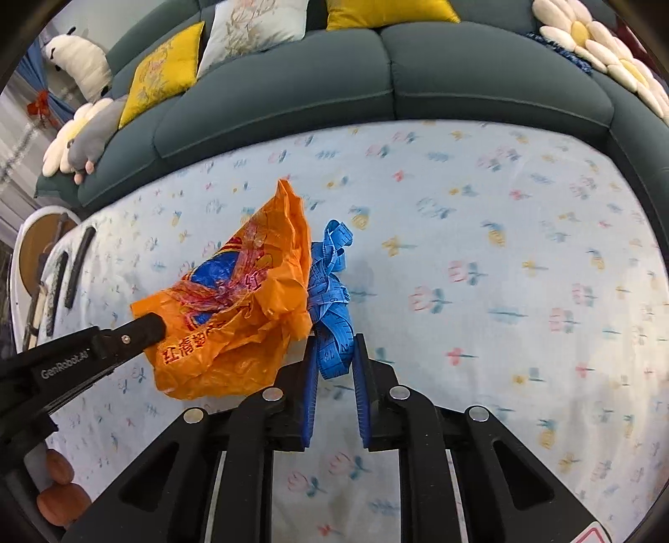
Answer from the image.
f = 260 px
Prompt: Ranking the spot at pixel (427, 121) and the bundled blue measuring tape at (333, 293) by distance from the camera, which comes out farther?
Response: The spot at pixel (427, 121)

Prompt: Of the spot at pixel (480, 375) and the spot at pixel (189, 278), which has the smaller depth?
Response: The spot at pixel (480, 375)

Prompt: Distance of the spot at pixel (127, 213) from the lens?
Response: 0.273 m

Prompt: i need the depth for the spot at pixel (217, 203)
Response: 0.226 m

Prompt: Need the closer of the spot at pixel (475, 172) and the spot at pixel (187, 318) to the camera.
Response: The spot at pixel (187, 318)

